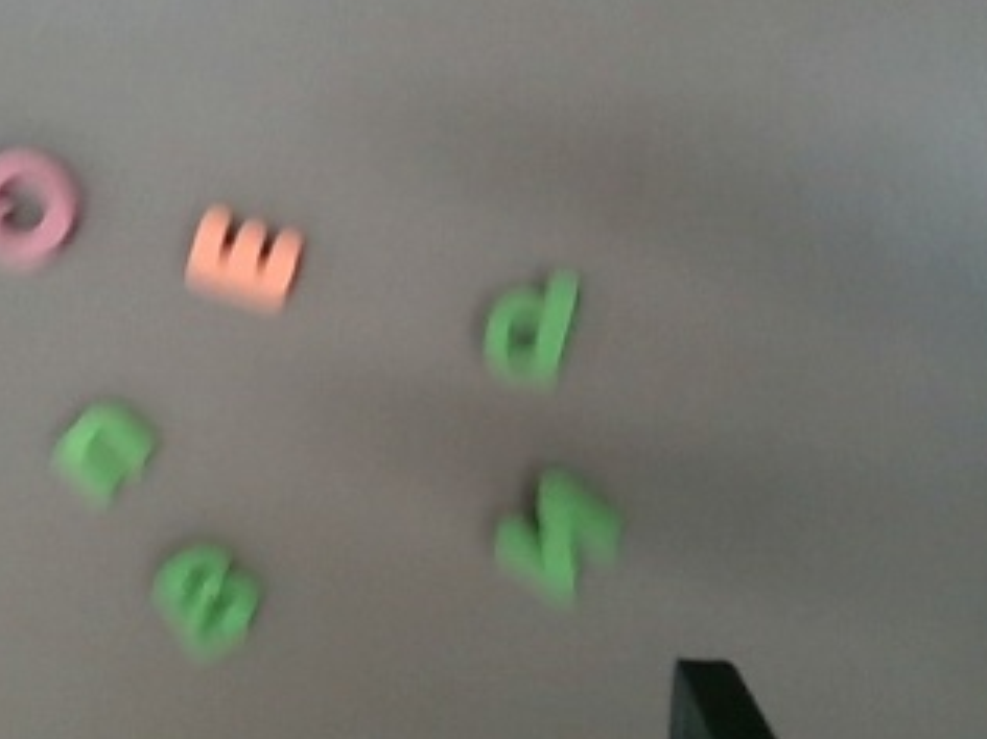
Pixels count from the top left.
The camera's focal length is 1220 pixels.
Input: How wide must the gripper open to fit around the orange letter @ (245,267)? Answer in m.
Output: 0.033 m
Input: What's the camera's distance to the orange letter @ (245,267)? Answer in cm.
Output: 37.6 cm
